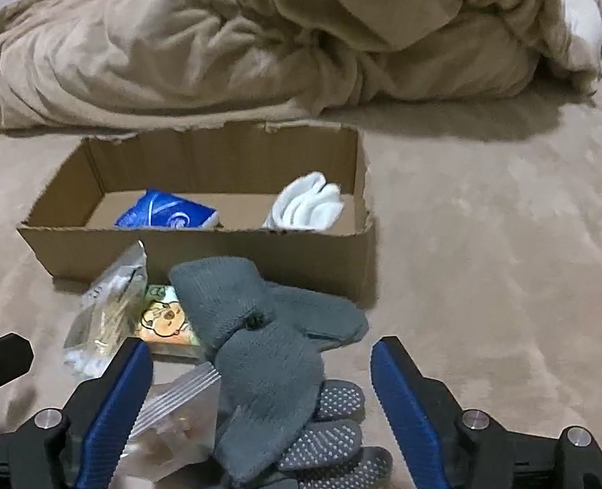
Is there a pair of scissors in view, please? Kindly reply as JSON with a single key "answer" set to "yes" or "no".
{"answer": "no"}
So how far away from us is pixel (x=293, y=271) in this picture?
Pixel (x=293, y=271) sits about 23.9 cm away.
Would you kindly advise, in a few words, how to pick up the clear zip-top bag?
Gently, by its top edge.
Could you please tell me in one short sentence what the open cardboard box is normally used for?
It is normally used for storing or carrying things.
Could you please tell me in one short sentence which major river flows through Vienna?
The Danube flows through Vienna.
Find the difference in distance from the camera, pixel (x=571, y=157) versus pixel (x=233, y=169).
Looks like 5.0 cm.
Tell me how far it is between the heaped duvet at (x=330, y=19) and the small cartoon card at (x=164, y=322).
My estimate is 37.4 cm.
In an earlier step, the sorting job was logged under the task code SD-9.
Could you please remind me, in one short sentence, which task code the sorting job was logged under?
The sorting job was logged under task code SD-9.
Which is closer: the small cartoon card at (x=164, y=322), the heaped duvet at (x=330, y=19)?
Going with the small cartoon card.
